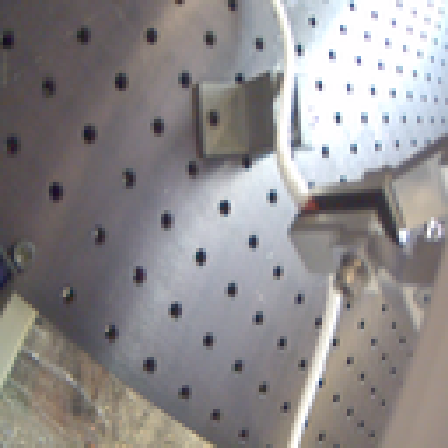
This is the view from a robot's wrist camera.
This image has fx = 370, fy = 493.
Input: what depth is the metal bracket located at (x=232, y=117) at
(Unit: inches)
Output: The metal bracket located at (x=232, y=117) lies at roughly 7.7 inches from the camera.
